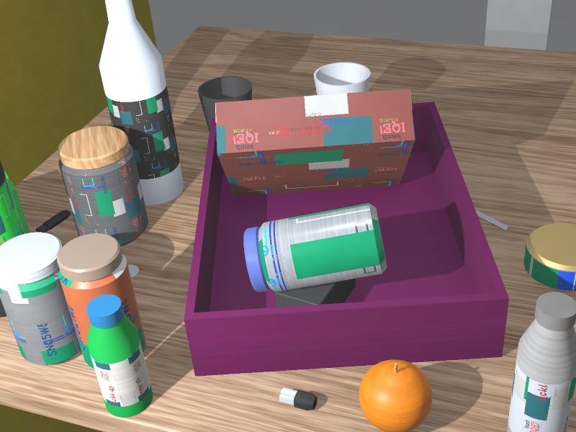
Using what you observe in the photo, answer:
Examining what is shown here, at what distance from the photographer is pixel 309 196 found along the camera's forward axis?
1008 mm

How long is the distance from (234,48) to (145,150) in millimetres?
517

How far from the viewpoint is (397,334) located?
73.9 centimetres

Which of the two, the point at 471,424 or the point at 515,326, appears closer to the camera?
the point at 471,424

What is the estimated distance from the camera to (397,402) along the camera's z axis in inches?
25.87

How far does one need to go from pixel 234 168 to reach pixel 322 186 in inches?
5.64

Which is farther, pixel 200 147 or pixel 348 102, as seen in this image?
pixel 200 147

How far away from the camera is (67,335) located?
77.6cm

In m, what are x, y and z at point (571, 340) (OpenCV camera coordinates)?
(0.217, 0.095, 0.597)

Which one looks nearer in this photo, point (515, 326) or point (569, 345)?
point (569, 345)

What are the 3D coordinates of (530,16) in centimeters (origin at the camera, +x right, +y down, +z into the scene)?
(70.6, -58.0, 227.3)

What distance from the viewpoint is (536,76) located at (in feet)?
4.108

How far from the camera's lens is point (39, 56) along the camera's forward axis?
127.0cm

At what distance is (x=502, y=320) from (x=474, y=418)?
96 mm

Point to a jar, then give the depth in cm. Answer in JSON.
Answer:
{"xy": [103, 183], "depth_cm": 89.3}

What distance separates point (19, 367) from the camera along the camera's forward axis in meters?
0.793

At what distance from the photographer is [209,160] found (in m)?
0.958

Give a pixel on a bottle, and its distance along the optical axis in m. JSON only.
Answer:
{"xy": [117, 358], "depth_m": 0.687}

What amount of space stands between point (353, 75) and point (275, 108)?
0.906ft
